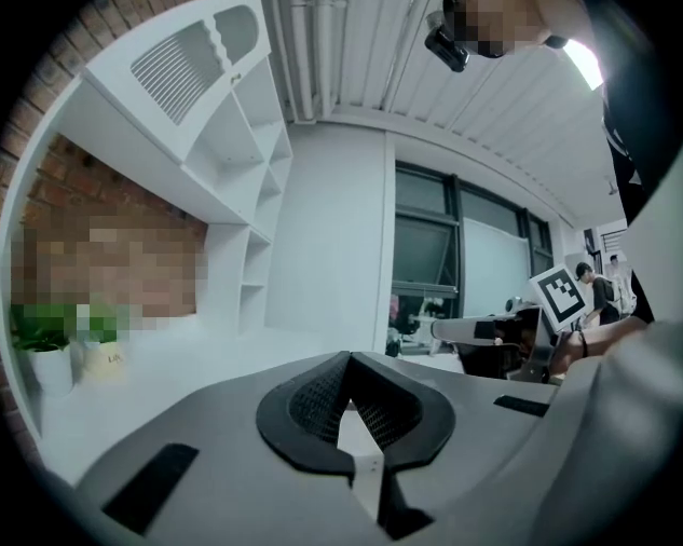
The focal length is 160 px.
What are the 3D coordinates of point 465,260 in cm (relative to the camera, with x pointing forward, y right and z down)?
(164.7, 146.4, -14.7)

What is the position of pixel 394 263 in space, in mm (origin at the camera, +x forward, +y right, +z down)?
(1648, 550, -96)

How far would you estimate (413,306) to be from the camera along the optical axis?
62.01 inches

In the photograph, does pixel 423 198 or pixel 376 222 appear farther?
pixel 423 198

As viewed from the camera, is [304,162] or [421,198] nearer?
[304,162]

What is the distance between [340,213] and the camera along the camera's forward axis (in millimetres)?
1248

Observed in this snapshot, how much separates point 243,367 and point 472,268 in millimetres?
2265

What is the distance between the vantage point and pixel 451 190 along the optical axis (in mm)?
1705

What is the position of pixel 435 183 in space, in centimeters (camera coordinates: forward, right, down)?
(175.8, 119.2, -114.3)

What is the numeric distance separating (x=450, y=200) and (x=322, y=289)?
1908mm

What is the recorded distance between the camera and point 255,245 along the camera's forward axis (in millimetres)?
880

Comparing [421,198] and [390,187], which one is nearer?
[390,187]

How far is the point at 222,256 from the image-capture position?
0.615 meters

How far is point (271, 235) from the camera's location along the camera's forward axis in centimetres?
90.3

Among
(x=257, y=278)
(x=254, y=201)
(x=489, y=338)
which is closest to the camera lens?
(x=489, y=338)

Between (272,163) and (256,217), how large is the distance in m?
0.408

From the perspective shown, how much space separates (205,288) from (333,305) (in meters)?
0.811

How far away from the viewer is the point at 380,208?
129.3 centimetres

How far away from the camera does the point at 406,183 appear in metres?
1.715

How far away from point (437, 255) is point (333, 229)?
126.2 centimetres

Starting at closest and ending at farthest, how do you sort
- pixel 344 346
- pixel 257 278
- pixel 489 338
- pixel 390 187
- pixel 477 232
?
pixel 489 338
pixel 257 278
pixel 344 346
pixel 390 187
pixel 477 232

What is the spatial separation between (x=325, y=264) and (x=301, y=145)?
117.2cm

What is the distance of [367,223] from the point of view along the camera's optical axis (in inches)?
49.89
